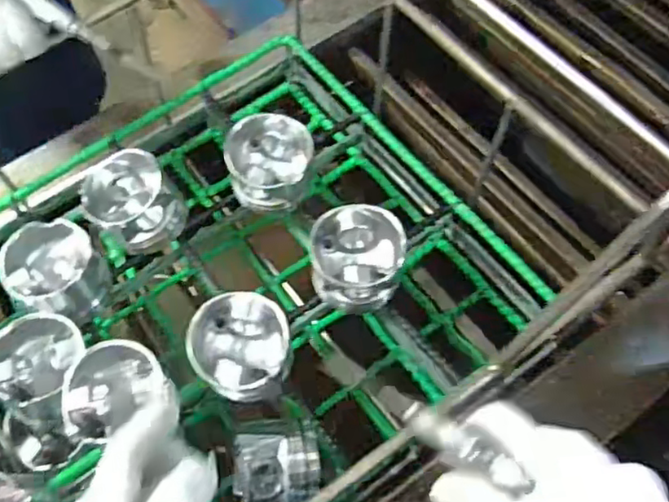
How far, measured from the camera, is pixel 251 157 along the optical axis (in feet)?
2.21

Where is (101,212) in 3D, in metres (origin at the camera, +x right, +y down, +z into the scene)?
(-0.246, -0.041, 0.641)

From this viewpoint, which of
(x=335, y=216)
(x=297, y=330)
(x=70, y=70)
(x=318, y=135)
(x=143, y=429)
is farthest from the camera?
(x=70, y=70)

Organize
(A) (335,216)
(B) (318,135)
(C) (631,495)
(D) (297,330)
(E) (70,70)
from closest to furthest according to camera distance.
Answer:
1. (C) (631,495)
2. (A) (335,216)
3. (D) (297,330)
4. (B) (318,135)
5. (E) (70,70)

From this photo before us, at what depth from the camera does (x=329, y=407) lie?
2.221 ft

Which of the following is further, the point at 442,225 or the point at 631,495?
the point at 442,225

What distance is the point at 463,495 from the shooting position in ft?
1.27

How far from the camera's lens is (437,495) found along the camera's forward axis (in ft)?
1.29

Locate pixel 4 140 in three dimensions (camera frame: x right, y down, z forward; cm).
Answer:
(-52.4, -17.5, 94.9)

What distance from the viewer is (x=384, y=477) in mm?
648

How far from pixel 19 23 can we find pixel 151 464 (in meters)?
0.40

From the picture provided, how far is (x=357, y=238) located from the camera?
0.62 m

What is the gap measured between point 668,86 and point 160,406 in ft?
3.11

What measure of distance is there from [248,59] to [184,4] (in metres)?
1.07

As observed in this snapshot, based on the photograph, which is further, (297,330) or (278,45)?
(278,45)

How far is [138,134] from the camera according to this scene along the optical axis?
752 millimetres

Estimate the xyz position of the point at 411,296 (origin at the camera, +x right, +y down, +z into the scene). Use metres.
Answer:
(0.089, 0.053, 0.759)

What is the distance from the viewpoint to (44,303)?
0.59 metres

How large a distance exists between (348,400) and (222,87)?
415 millimetres

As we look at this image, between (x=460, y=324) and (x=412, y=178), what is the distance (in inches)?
7.25

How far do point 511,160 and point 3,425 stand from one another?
727 mm

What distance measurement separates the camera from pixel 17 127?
3.137ft

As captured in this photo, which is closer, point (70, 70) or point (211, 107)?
point (211, 107)
